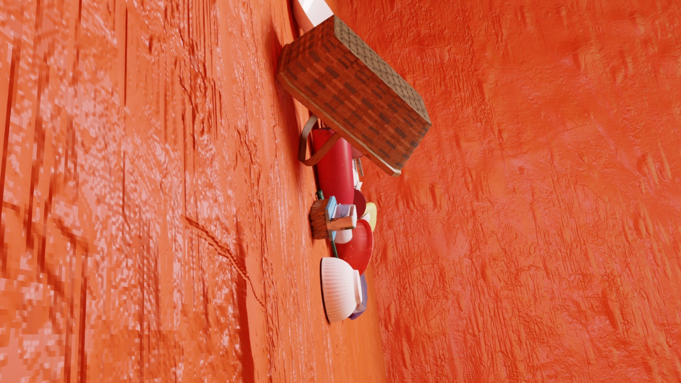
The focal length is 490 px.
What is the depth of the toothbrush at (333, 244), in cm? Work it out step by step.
Edge pixels: (318, 189), (337, 257)
Physical span parallel to the image plane: about 14.1 cm
Span in pixels = sqrt((337 - 318)^2 + (257 - 189)^2) = 71 px
Depth = focal length * physical span / span in pixels = 490 * 14.1 / 71 = 97.3 cm
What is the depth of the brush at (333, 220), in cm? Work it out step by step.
Edge pixels: (310, 219), (357, 219)
Physical span parallel to the image plane: about 8.4 cm
Span in pixels = 357 - 310 = 47 px
Depth = focal length * physical span / span in pixels = 490 * 8.4 / 47 = 87.6 cm
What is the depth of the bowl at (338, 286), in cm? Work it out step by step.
Edge pixels: (334, 257), (340, 321)
Physical span parallel to the image plane: about 11.6 cm
Span in pixels = sqrt((340 - 334)^2 + (321 - 257)^2) = 64 px
Depth = focal length * physical span / span in pixels = 490 * 11.6 / 64 = 88.8 cm
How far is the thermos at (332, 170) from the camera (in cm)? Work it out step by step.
Edge pixels: (328, 128), (338, 203)
Physical span parallel to the image plane: about 15.4 cm
Span in pixels = sqrt((338 - 328)^2 + (203 - 128)^2) = 76 px
Depth = focal length * physical span / span in pixels = 490 * 15.4 / 76 = 99.3 cm
